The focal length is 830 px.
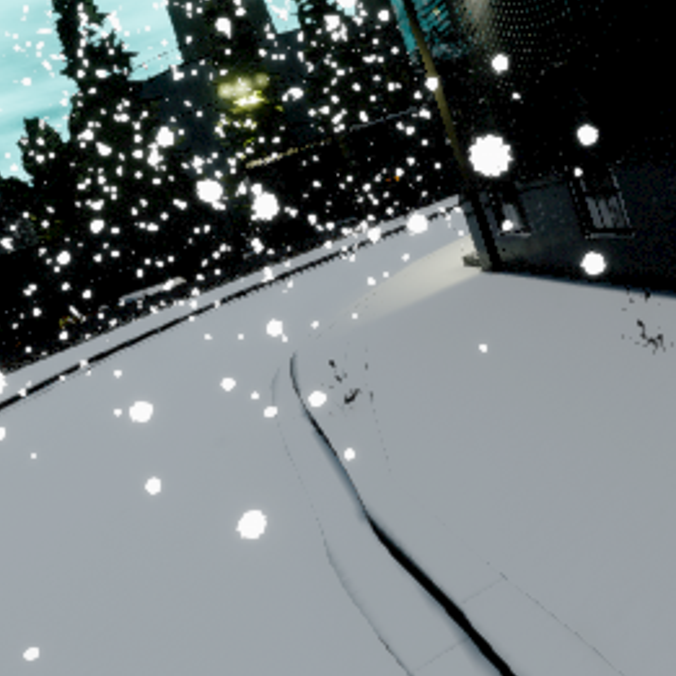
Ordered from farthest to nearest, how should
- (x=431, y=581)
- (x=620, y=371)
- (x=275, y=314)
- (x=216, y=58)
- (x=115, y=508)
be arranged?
(x=216, y=58)
(x=275, y=314)
(x=115, y=508)
(x=620, y=371)
(x=431, y=581)

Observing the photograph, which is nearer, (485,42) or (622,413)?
(622,413)

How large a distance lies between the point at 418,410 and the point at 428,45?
844cm

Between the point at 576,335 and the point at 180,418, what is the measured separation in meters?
7.73

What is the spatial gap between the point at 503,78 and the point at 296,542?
7785mm

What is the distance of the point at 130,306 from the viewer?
4333 cm

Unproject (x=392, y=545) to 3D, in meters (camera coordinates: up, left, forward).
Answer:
(-1.49, -0.47, 6.53)

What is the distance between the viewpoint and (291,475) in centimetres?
988

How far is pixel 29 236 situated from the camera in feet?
220

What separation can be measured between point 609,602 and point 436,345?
745 cm

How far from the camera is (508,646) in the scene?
4.63 meters

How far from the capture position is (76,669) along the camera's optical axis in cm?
743

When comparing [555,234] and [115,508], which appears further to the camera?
[555,234]

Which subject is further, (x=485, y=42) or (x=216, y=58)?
(x=216, y=58)

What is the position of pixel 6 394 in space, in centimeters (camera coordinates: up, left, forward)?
(-127, 875, 2551)

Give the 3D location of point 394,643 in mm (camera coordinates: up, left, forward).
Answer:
(-1873, -426, 5604)

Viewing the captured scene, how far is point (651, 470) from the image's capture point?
19.1 ft

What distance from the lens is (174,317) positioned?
99.9ft

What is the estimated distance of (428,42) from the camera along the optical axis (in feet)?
48.9

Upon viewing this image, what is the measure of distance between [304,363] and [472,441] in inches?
254

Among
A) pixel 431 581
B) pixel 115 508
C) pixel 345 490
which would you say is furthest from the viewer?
pixel 115 508

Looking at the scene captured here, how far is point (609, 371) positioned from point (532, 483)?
7.12 ft

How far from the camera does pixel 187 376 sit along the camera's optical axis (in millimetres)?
19034
